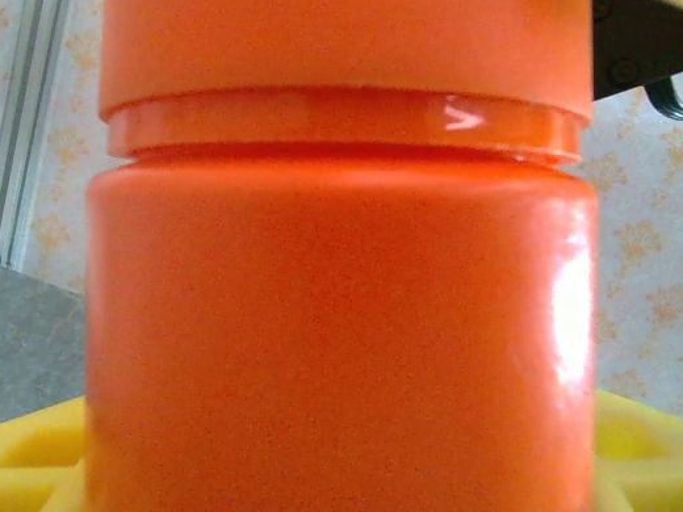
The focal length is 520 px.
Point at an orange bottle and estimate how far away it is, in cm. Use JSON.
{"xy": [343, 239], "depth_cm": 4.8}
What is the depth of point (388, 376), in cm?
4.9
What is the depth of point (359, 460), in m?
0.049
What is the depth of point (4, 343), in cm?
51.0
